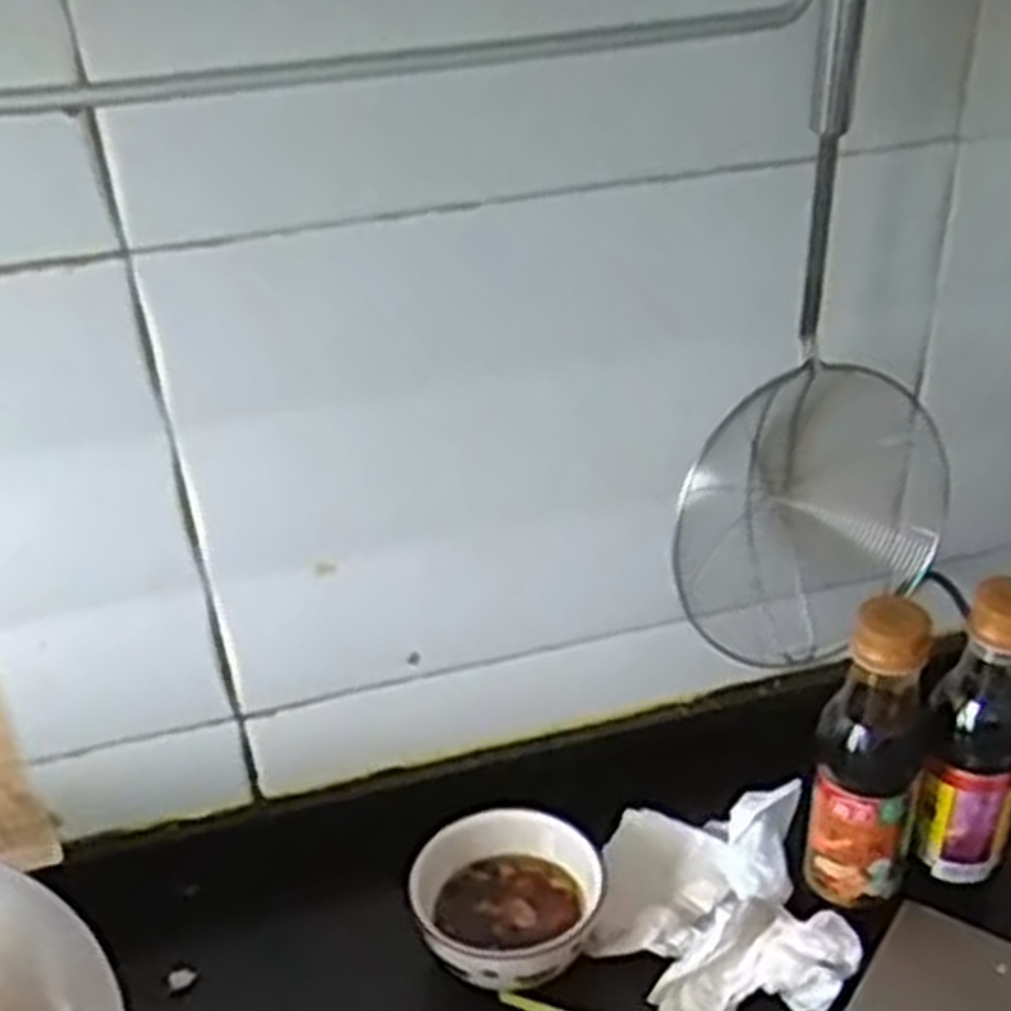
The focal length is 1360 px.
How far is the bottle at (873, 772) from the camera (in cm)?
82.0
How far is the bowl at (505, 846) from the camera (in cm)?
85.7
